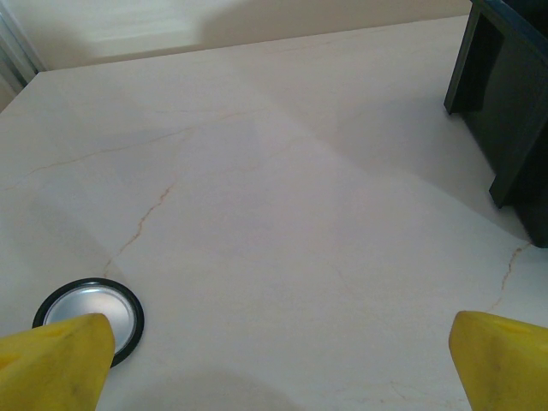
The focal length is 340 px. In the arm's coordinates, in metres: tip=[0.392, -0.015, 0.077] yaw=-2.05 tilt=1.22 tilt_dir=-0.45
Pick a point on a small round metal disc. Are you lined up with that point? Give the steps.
Small round metal disc: pixel (88, 295)
Spot straight below the gripper: (295, 394)
Gap right in the picture ≈ -0.095 m
Gap up in the picture ≈ 0.039 m
Picture right, in the arm's axes = (cos(yaw), sin(yaw)) = (cos(-2.05), sin(-2.05)) = (-0.461, -0.887)
Picture up, in the arm's axes = (-sin(yaw), cos(yaw)) = (0.887, -0.461)
Move = gap right × picture right + gap up × picture up = -0.095 × (-0.461, -0.887) + 0.039 × (0.887, -0.461) = (0.078, 0.066) m
Target = tip + move = (0.392, -0.015) + (0.078, 0.066) = (0.470, 0.051) m
Distance to move = √(0.078² + 0.066²) = 0.102 m
Lined up (within 0.02 m)? 0.102 ≥ 0.02, so no
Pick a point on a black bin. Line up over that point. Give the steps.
Black bin: pixel (499, 80)
Spot straight below the gripper: (295, 394)
Gap right in the picture ≈ 0.124 m
Gap up in the picture ≈ 0.137 m
Picture right, in the arm's axes = (cos(yaw), sin(yaw)) = (cos(-2.05), sin(-2.05)) = (-0.461, -0.887)
Picture up, in the arm's axes = (-sin(yaw), cos(yaw)) = (0.887, -0.461)
Move = gap right × picture right + gap up × picture up = 0.124 × (-0.461, -0.887) + 0.137 × (0.887, -0.461) = (0.064, -0.173) m
Target = tip + move = (0.392, -0.015) + (0.064, -0.173) = (0.456, -0.188) m
Distance to move = √(0.064² + (-0.173)²) = 0.184 m
Lined up to begin with (within 0.02 m)? 0.184 ≥ 0.02, so no
